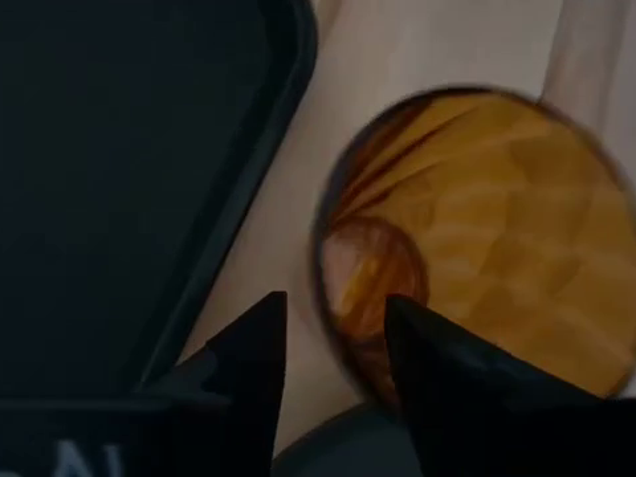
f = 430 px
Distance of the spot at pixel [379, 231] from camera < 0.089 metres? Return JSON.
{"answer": false}

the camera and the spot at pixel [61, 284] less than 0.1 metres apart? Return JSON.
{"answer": false}

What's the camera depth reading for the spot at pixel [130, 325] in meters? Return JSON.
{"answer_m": 0.172}

